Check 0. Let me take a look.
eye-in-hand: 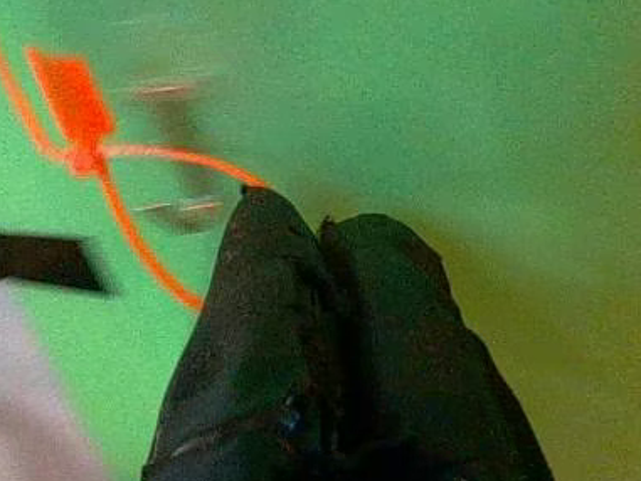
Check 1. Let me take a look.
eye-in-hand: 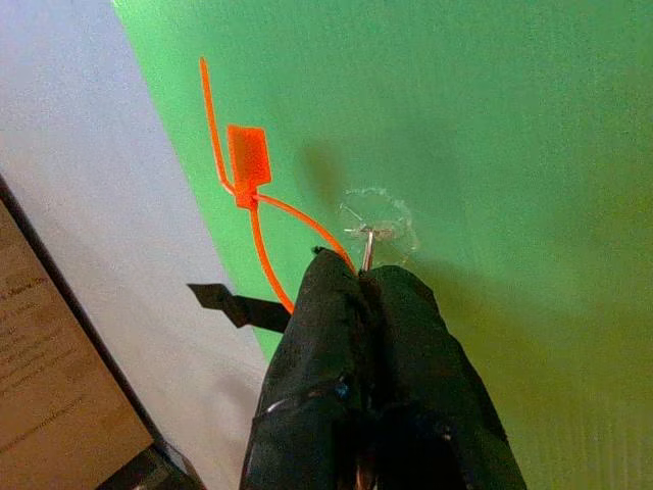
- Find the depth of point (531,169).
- approximately 8.4 cm
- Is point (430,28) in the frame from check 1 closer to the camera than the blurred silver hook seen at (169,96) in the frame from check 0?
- yes
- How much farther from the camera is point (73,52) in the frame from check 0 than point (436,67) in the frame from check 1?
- 3.5 cm
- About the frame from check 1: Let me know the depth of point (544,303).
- approximately 9.4 cm
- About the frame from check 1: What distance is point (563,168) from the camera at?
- approximately 8.0 cm
